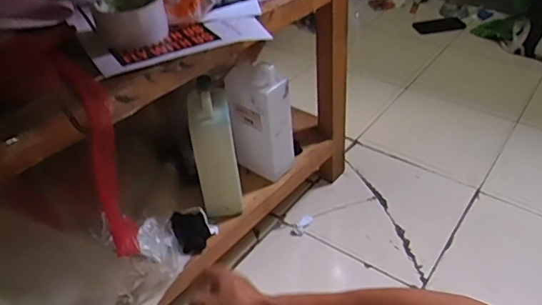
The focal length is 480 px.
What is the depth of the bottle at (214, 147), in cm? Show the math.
Opposite edges: (202, 76), (225, 217)
Actual size: about 22.4 cm
Size in pixels = sqrt((225 - 202)^2 + (217 - 76)^2) = 143 px
Distance from the camera = focal length * actual size / size in pixels = 480 * 22.4 / 143 = 75.2 cm
